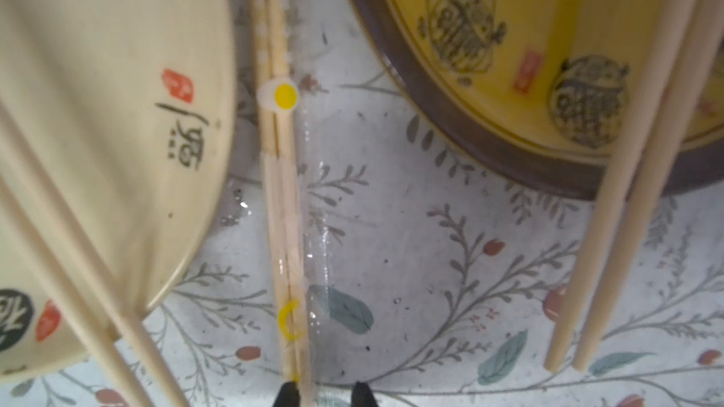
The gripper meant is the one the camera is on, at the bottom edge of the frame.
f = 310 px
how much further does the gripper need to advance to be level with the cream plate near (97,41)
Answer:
24 millimeters.
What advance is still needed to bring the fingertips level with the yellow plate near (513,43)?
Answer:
29 millimeters.
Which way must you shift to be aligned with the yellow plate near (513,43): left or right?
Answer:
Right.
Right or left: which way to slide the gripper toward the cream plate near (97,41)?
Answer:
Left.
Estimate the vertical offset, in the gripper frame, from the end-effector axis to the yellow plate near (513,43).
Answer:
92 millimeters up.
